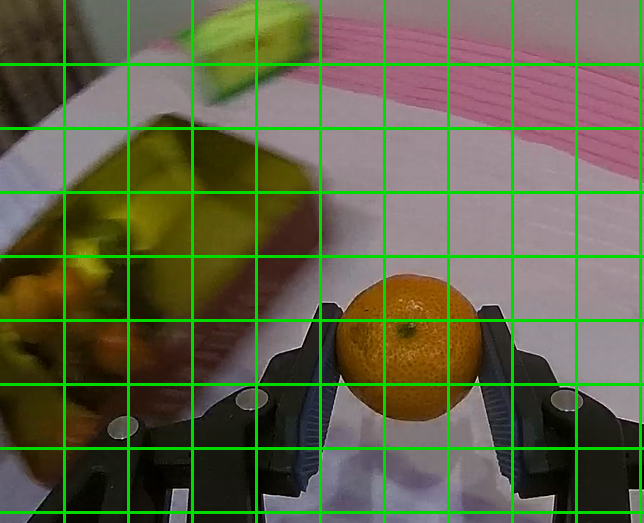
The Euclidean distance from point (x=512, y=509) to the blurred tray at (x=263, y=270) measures 17 cm.
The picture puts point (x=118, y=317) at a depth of 25 cm.
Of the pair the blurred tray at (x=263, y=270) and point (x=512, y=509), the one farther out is the blurred tray at (x=263, y=270).
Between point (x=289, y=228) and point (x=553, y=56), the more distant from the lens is point (x=553, y=56).
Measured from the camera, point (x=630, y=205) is 24 cm away.
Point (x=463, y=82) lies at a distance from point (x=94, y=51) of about 117 cm.
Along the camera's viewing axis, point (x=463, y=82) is 36 cm out.
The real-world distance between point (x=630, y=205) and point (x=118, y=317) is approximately 34 cm.
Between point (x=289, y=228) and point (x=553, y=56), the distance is 33 cm.
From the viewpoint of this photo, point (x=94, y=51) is 107 cm away.
